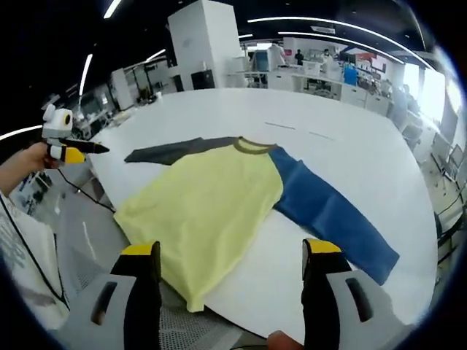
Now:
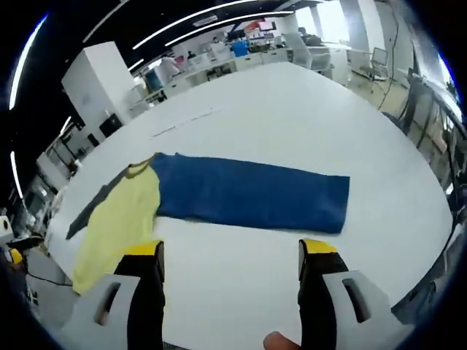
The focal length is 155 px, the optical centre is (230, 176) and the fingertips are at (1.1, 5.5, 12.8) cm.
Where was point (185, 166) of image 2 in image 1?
[308, 178]
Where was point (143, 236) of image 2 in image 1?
[257, 219]
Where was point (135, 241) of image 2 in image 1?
[243, 219]
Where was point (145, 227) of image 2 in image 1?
[262, 211]
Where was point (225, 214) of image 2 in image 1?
[333, 239]
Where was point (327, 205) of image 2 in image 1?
[382, 265]
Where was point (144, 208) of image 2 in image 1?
[260, 192]
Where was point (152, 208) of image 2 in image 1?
[272, 198]
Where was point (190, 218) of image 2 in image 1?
[305, 227]
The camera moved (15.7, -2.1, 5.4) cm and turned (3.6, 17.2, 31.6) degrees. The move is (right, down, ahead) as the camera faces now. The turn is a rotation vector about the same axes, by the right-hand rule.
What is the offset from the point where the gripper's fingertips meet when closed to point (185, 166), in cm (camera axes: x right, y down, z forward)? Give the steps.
Same point in image 1: (308, 178)
Lens distortion: too large to triangulate
Depth: about 31.4 cm
Right of the camera: about -9.3 cm
Down from the camera: about -2.0 cm
From the fingertips = (right, down, depth) - fingertips = (-9.3, -2.0, 31.4) - (1.1, 5.5, 12.8) = (-10.4, -7.5, 18.6) cm
Would closing now pinch that exact spot? no
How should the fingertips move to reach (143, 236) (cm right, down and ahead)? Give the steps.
Same point in image 1: (257, 219)
Lens distortion: too large to triangulate
Depth: about 21.7 cm
Right of the camera: about -14.7 cm
Down from the camera: about 10.2 cm
From the fingertips = (right, down, depth) - fingertips = (-14.7, 10.2, 21.7) - (1.1, 5.5, 12.8) = (-15.8, 4.7, 8.9) cm
Would closing now pinch that exact spot? no
